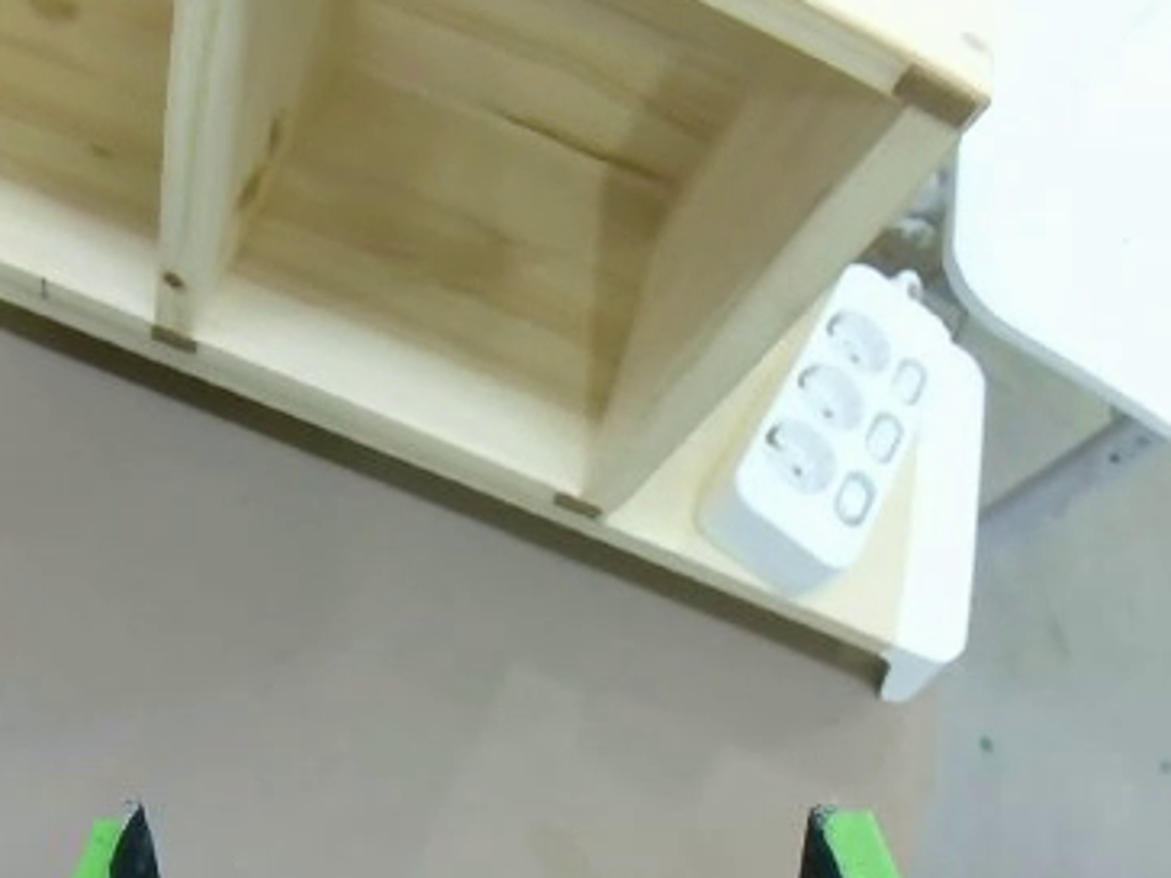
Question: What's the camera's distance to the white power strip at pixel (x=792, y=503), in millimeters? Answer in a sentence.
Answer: Seen from the camera, the white power strip at pixel (x=792, y=503) lies at a depth of 501 millimeters.

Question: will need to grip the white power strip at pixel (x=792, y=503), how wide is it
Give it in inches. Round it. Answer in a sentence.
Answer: A gripper closing on the white power strip at pixel (x=792, y=503) needs an opening of about 3 inches.

